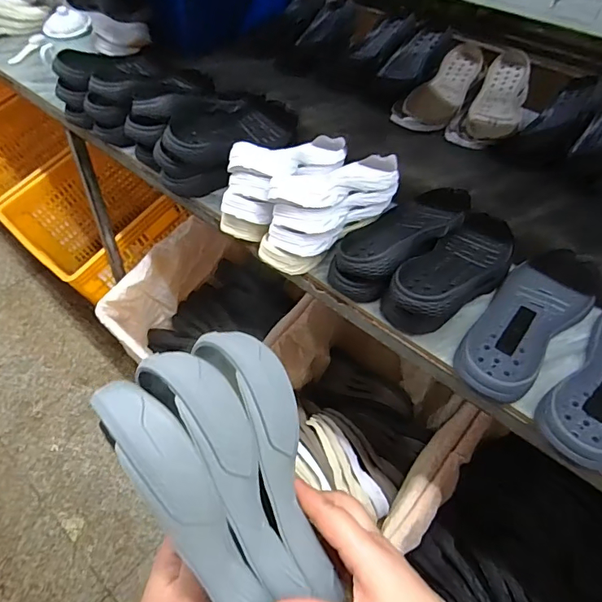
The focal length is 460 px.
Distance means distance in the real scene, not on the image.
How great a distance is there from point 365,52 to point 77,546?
4.961 feet

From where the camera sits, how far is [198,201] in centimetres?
80.5

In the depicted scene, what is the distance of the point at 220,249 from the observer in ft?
4.904

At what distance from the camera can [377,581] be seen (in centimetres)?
26.5

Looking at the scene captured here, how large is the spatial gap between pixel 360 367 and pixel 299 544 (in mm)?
1020

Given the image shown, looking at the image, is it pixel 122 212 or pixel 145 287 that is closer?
pixel 145 287

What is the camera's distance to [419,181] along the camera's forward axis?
966 millimetres

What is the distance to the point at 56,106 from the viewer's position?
1051 millimetres

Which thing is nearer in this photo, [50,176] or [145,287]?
[145,287]

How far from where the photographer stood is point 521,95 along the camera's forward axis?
102.2 centimetres

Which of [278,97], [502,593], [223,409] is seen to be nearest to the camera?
[223,409]

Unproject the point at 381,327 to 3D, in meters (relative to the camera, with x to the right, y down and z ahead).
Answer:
(0.114, 0.037, 0.640)

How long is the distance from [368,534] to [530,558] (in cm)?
102.6

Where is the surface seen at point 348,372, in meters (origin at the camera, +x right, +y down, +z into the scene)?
(0.136, 0.203, 1.300)

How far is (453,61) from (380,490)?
1.031 m

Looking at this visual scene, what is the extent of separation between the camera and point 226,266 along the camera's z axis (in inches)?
57.81

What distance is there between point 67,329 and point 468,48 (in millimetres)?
1618

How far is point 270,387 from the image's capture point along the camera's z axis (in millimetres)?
285

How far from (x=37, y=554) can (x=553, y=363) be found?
137.2cm

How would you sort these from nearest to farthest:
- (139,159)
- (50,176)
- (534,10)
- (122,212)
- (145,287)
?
1. (534,10)
2. (139,159)
3. (145,287)
4. (50,176)
5. (122,212)

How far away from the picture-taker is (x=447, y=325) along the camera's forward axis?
0.628 meters

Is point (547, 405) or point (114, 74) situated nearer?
point (547, 405)

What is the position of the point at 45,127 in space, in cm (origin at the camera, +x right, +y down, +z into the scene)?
(-111.5, -75.7, 198.7)
